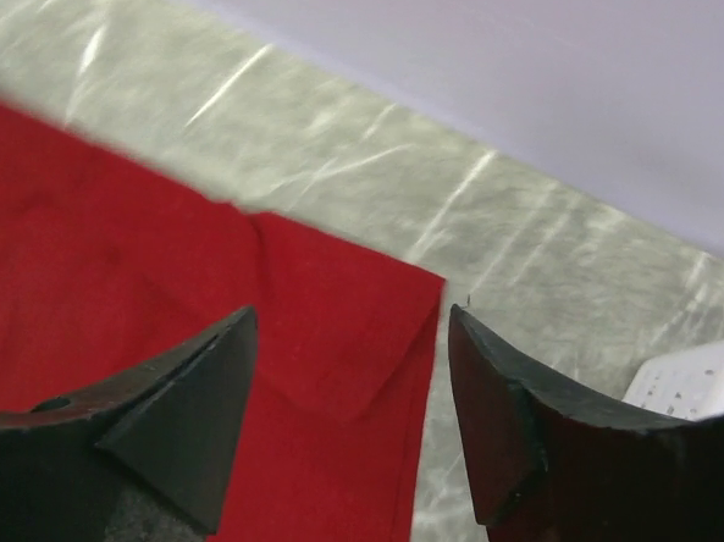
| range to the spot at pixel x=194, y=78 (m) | 0.273 |
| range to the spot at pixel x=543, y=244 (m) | 0.299 |
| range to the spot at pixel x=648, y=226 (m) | 0.311 |
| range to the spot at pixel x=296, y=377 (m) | 0.270 |
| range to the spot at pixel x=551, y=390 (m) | 0.085 |
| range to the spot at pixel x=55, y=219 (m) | 0.256 |
